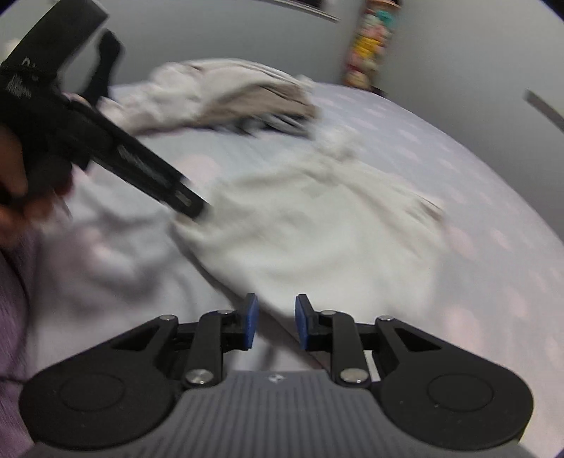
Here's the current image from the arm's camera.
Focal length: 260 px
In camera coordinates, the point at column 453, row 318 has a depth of 21 cm.
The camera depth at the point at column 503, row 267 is 29 cm.
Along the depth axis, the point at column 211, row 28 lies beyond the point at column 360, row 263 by 94 cm.
